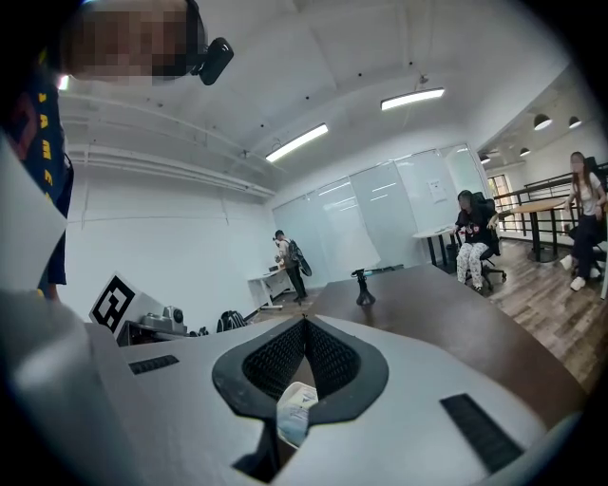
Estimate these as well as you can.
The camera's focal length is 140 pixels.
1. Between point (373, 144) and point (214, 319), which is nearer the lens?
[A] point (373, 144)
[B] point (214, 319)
[B] point (214, 319)
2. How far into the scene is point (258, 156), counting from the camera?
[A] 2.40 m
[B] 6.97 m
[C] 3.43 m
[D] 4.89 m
[A] 2.40 m
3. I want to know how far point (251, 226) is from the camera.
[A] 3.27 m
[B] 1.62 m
[A] 3.27 m
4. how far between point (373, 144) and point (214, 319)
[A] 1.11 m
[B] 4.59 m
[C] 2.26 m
[B] 4.59 m
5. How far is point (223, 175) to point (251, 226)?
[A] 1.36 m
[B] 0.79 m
[A] 1.36 m
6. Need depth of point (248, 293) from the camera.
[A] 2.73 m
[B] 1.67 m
[A] 2.73 m
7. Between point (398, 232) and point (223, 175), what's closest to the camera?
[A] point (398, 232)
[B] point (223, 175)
[B] point (223, 175)
